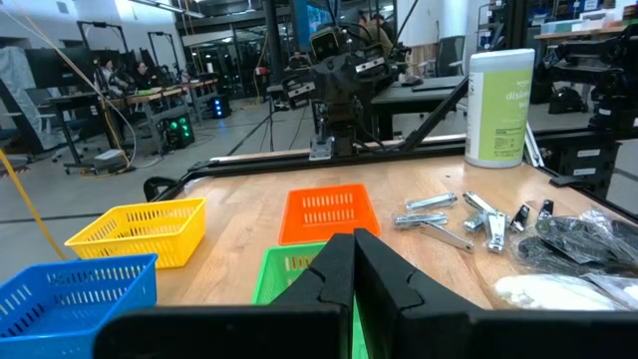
The gripper tips — how far from the orange bin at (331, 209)?
=> 380 millimeters
